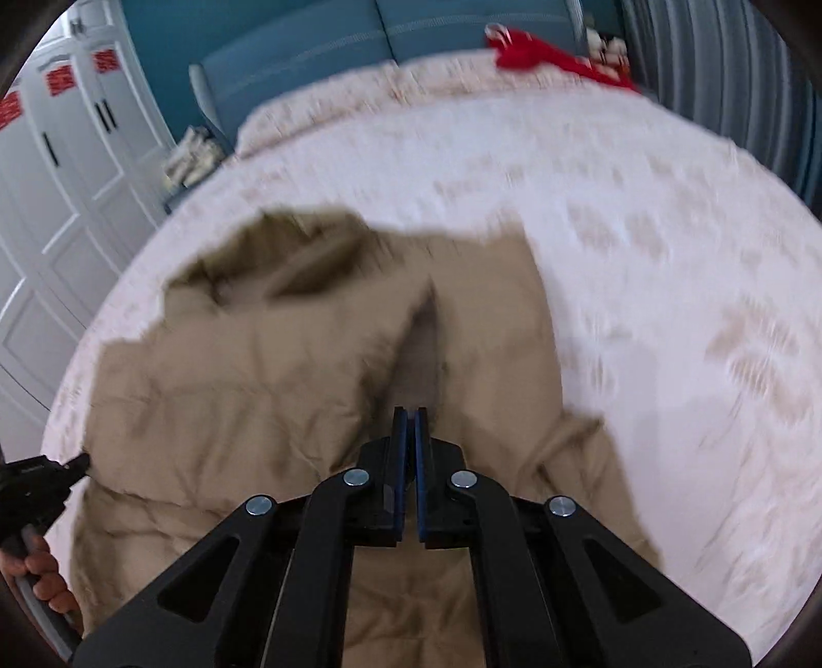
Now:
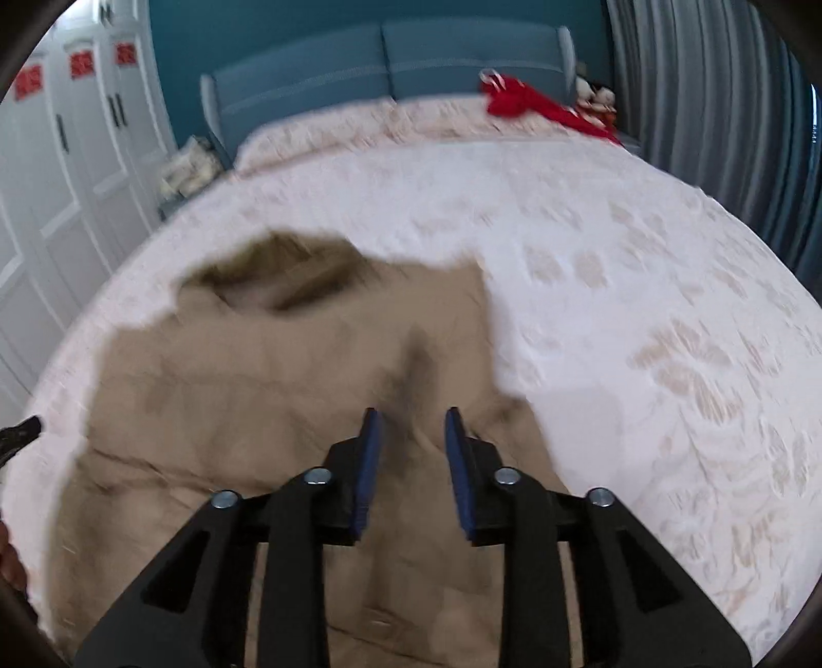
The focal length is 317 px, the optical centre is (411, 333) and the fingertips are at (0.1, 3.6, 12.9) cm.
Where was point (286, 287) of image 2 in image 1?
[285, 275]
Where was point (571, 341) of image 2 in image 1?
[640, 327]
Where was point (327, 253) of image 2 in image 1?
[328, 230]
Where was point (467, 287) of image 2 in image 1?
[515, 265]
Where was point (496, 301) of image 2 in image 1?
[548, 279]
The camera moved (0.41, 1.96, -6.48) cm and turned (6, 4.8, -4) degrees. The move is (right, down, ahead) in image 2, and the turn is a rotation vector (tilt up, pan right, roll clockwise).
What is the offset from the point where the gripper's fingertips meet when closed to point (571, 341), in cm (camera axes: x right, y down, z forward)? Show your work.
Match in image 1: (640, 327)
Lens distortion: large, but it has little effect on this depth
Corrected for the turn = (640, 327) rotated by (-6, -4.8, 4) degrees = (602, 374)
Shift in y = 374 - 341 = 33 px
Pixels from centre = 374 - 333 = 41 px
Depth = (focal length * move down - pixels from centre * move ahead) / shift = (317 * 1.96 - 41 * (-6.48)) / 33 = (621.32 - (-265.68)) / 33 = 887 / 33 = 26.9 cm
Right of the camera ~ 14.9 cm
Down from the camera ~ 0.8 cm
Offset = (right, down, depth) - fingertips = (14.9, 0.8, 26.9) - (0.1, 3.6, 12.9) = (14.8, -2.8, 14.0) cm
Between the fingers? no
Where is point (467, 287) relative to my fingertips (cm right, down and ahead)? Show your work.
Match in image 1: (515, 265)
Lens distortion: too large to triangulate
Estimated depth ~ 26.0 cm
Right of the camera = (x - centre x) * depth / focal length = (467 - 411) * 26.0 / 317 = 4.6 cm
Down from the camera = (y - centre y) * depth / focal length = (287 - 333) * 26.0 / 317 = -3.8 cm
Offset = (right, down, depth) - fingertips = (4.6, -3.8, 26.0) - (0.1, 3.6, 12.9) = (4.5, -7.4, 13.1) cm
Between the fingers? no
